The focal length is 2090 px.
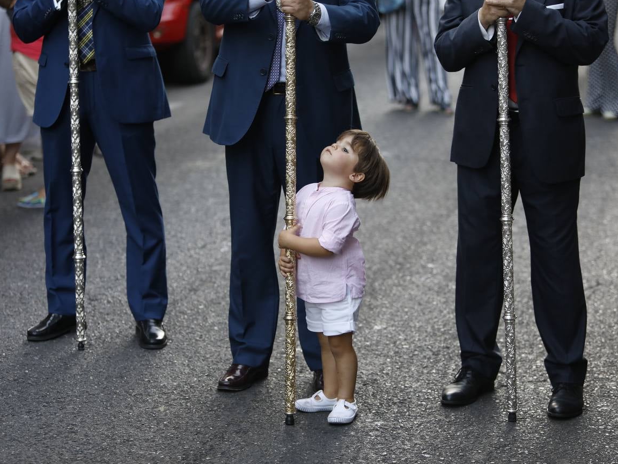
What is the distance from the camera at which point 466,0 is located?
8.31m

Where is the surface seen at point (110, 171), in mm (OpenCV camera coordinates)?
(-939, -285, 9887)

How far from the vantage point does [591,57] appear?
7950 mm

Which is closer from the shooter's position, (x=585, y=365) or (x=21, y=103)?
(x=585, y=365)

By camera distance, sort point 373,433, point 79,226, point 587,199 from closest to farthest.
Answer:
1. point 373,433
2. point 79,226
3. point 587,199

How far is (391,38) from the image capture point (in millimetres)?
20844

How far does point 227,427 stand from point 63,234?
2166 mm

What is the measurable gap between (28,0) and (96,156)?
318 inches

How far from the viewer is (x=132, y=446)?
305 inches

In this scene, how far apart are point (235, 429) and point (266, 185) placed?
122cm

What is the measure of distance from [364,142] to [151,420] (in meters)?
1.38

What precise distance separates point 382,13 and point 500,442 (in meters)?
13.6

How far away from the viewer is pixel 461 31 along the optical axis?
803cm

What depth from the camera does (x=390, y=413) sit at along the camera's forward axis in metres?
8.40

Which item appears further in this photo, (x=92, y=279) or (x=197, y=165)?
(x=197, y=165)

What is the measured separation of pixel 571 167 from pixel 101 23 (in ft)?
8.05

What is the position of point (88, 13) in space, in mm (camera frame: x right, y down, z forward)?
(-998, -986, 9467)

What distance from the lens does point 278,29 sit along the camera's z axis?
8.37m

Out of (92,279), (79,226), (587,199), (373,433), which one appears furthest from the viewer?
(587,199)

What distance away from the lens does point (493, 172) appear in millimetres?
8294

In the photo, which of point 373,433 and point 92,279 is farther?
point 92,279

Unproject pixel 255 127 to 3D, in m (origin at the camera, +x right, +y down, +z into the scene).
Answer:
(-0.22, -0.43, 8.60)

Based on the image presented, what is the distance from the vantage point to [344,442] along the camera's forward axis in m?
7.87
